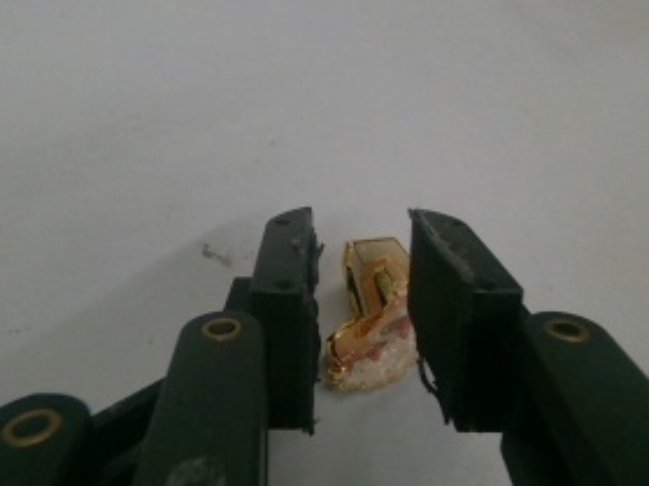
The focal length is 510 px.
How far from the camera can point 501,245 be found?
5.65 inches

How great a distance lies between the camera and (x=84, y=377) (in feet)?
0.329

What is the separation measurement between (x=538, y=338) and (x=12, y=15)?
15.4cm

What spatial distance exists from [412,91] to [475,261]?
0.097 m

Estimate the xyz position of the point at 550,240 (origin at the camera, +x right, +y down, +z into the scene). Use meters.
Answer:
(0.066, -0.001, 0.149)

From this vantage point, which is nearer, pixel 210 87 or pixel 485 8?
pixel 210 87

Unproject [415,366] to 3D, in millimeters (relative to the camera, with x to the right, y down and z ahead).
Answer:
(21, 29, 119)

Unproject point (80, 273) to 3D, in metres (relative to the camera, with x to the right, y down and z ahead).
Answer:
(-0.054, 0.007, 0.109)

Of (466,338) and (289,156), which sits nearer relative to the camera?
(466,338)

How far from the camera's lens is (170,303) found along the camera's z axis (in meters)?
0.111

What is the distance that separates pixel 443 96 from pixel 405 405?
101 millimetres

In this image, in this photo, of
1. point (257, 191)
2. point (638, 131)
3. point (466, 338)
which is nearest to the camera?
point (466, 338)

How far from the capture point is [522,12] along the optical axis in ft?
0.658

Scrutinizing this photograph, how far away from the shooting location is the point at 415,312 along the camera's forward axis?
97 millimetres

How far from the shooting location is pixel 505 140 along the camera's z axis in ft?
0.536

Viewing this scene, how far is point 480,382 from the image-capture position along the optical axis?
3.03 inches

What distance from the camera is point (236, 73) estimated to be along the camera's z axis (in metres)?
0.147

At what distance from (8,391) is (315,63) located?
0.393 ft

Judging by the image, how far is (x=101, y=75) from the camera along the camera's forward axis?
135 millimetres

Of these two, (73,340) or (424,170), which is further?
(424,170)

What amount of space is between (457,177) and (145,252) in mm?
91

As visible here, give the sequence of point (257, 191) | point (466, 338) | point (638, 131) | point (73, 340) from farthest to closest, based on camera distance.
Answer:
point (638, 131) → point (257, 191) → point (73, 340) → point (466, 338)

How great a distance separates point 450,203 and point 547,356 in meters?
0.084
